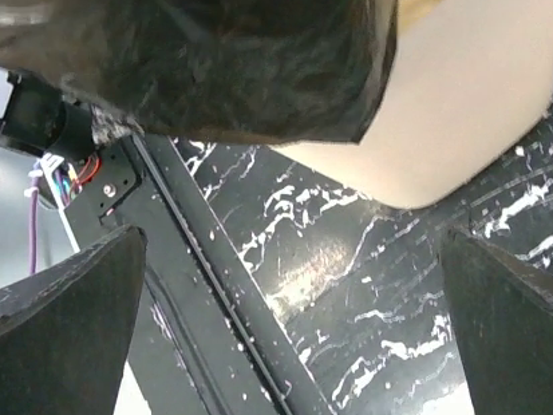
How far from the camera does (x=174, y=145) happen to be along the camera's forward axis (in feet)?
1.929

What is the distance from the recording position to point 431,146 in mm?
325

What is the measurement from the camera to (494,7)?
8.54 inches

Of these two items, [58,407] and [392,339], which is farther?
[392,339]

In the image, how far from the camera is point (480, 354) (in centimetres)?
11.8

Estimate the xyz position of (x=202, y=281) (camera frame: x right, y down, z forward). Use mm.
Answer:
(-73, 73, 534)

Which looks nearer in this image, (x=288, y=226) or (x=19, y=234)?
(x=288, y=226)

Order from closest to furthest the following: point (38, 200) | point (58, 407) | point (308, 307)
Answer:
point (58, 407) < point (308, 307) < point (38, 200)

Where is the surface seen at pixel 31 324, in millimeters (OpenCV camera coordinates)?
(-40, 19, 88)

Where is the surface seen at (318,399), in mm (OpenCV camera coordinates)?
(36, 165, 461)

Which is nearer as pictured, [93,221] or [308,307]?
[308,307]

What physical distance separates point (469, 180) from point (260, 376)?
0.255 metres

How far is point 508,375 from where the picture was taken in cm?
10.3

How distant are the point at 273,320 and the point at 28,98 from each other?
0.323m

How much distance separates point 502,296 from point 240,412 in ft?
1.397

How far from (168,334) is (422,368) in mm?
252

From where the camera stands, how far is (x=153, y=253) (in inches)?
22.39

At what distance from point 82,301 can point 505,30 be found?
225 mm

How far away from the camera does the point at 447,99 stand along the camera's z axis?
0.279 m

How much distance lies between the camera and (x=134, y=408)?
54.1 centimetres

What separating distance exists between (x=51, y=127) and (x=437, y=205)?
1.298 feet

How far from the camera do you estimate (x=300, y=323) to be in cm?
47.8

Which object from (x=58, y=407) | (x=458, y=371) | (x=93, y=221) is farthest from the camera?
(x=93, y=221)
